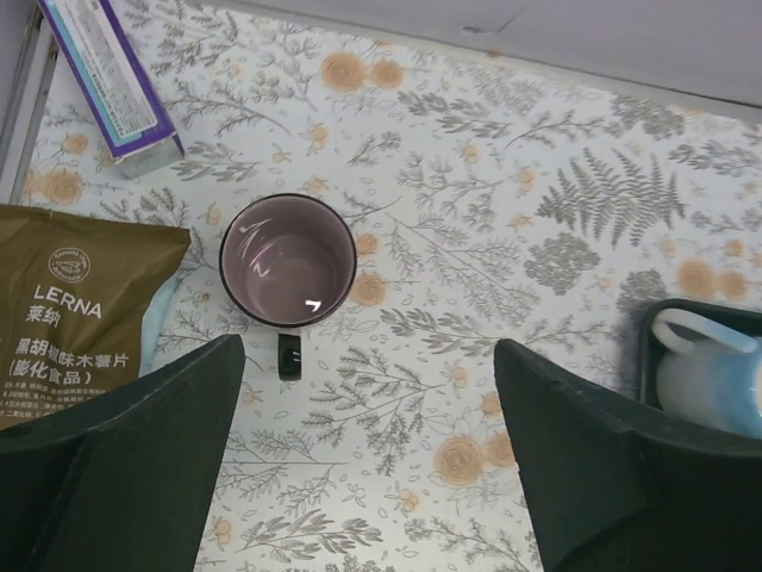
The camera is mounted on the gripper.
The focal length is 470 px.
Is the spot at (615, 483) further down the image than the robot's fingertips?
Yes.

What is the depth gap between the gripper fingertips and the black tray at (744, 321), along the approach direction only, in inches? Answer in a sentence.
Measured along the approach axis, the fingertips are short of the black tray at (744, 321) by 6.7 in.

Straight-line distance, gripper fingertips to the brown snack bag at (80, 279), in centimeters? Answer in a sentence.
Measured from the fingertips, the brown snack bag at (80, 279) is 26.6 cm away.

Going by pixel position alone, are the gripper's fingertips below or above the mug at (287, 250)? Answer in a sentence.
The gripper's fingertips appear below the mug at (287, 250) in the picture.

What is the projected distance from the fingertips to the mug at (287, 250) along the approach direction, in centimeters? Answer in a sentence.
The gripper's remaining advance to be level with the mug at (287, 250) is 19.3 cm.

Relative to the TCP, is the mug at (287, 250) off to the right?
no

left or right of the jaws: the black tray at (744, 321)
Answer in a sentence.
Relative to my fingers, the black tray at (744, 321) is on my right.

